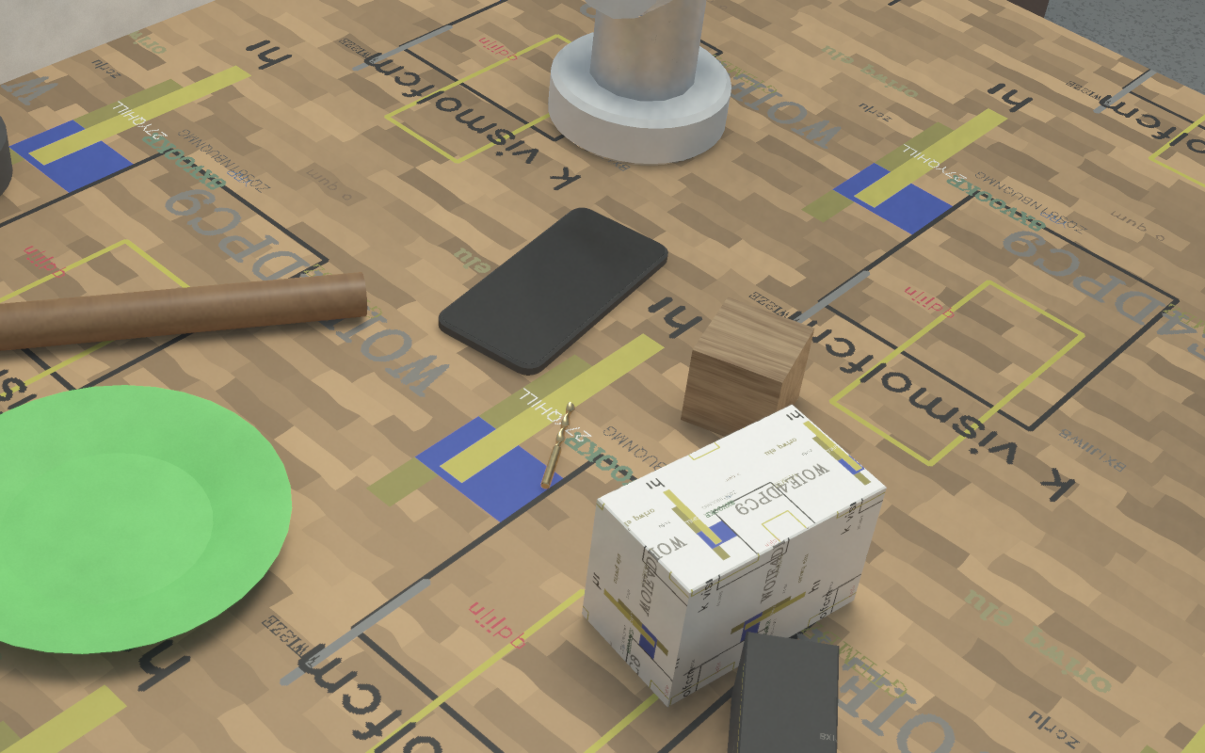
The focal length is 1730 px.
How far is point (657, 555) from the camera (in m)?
0.75
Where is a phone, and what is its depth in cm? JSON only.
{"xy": [553, 291], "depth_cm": 99.5}
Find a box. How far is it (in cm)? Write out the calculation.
Pixel: (729, 550)
Edges: (593, 625), (865, 468)
Size in the image = sqrt((865 - 593)^2 + (625 - 468)^2) = 314 px
True size ≈ 14.7 cm
Depth = focal length * true size / size in the image = 1730 * 14.7 / 314 = 81.0 cm
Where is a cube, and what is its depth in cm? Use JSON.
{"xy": [745, 368], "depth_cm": 89.6}
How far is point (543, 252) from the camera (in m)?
1.02
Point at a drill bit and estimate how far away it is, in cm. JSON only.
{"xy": [556, 448], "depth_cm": 90.4}
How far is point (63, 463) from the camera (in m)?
0.86
